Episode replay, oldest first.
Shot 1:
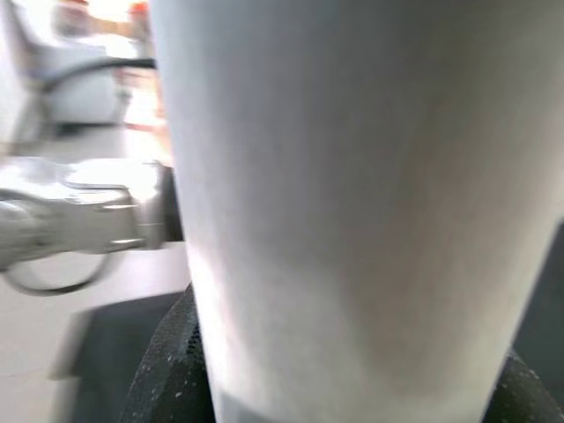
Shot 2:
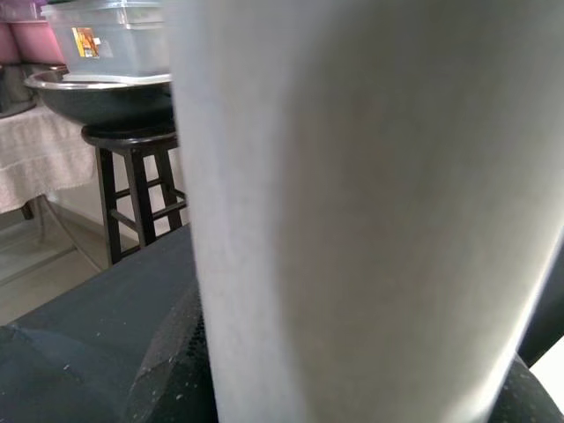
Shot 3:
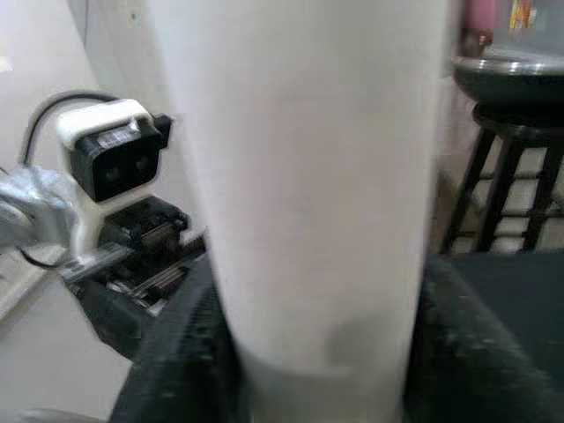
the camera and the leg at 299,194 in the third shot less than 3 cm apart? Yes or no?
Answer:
No.
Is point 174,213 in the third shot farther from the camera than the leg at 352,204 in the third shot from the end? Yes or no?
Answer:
Yes.
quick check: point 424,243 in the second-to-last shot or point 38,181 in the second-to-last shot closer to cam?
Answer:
point 424,243 in the second-to-last shot
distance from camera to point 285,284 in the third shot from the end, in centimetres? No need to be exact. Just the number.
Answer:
5
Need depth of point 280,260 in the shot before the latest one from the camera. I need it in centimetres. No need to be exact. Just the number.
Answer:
5
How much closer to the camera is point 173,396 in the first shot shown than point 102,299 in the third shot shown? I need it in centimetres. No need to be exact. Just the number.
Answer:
12
